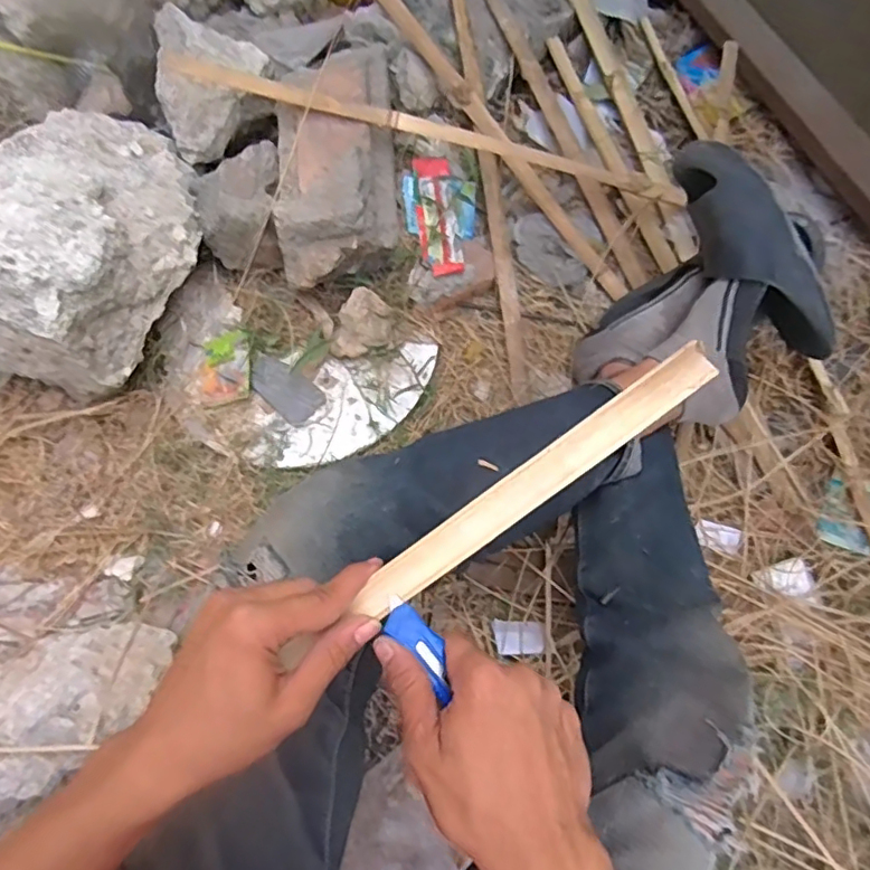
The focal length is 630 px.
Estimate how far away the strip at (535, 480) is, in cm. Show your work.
Edges: (356, 614), (707, 357)
Physical span: about 26.3 cm
Apparent span = sqrt((707 - 356)^2 + (614 - 357)^2) = 435 px
Depth = focal length * physical span / apparent span = 630 * 26.3 / 435 = 38.1 cm
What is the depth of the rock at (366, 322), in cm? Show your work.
Edges: (360, 286), (360, 356)
Physical span: about 9.5 cm
Apparent span = 356 - 286 = 70 px
Depth = focal length * physical span / apparent span = 630 * 9.5 / 70 = 85.5 cm
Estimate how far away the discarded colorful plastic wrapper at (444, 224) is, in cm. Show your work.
Edges: (436, 157), (445, 276)
Physical span: about 17.3 cm
Apparent span = sqrt((445 - 436)^2 + (276 - 157)^2) = 119 px
Depth = focal length * physical span / apparent span = 630 * 17.3 / 119 = 91.6 cm
